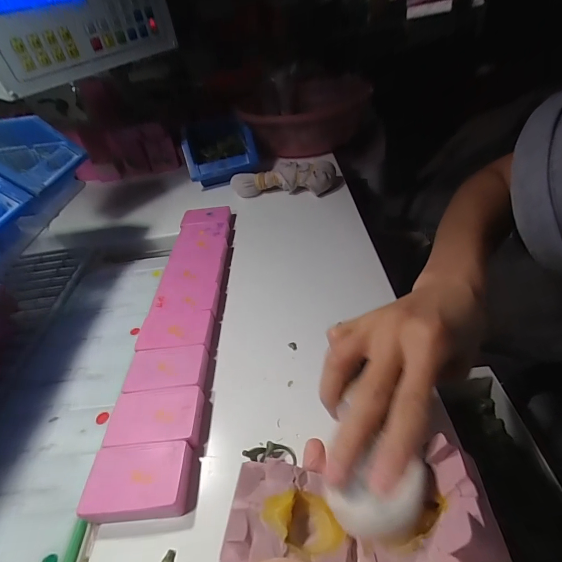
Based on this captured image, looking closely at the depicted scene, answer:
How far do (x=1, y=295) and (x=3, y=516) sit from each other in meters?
0.279

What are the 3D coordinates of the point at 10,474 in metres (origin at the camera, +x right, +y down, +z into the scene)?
(-0.206, 0.147, 0.259)

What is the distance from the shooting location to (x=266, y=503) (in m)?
0.172

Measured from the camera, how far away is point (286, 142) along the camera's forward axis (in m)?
0.613

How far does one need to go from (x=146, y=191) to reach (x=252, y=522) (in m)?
0.616

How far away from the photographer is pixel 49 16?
39.5 cm

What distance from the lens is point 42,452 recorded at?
0.882ft

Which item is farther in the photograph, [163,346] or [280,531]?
[163,346]

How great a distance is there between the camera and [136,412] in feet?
0.899

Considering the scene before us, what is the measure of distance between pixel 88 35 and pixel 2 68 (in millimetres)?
113

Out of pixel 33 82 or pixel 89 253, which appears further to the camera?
pixel 89 253

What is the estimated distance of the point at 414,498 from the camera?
151 mm

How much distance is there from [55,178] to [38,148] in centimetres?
8.9

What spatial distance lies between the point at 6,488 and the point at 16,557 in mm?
53

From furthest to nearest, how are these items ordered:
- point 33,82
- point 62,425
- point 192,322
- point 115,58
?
point 115,58
point 33,82
point 192,322
point 62,425

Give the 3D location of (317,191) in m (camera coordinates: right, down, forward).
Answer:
(0.055, -0.137, 0.519)

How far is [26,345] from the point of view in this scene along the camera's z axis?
0.375 metres

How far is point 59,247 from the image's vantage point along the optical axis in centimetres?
53.6

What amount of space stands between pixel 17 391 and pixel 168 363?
6.00 inches

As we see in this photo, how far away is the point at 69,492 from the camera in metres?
0.243

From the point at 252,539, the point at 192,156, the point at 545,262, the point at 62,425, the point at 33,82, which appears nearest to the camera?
the point at 252,539

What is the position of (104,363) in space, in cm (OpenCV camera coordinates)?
(-17.2, 8.1, 33.3)

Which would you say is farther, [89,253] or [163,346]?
[89,253]
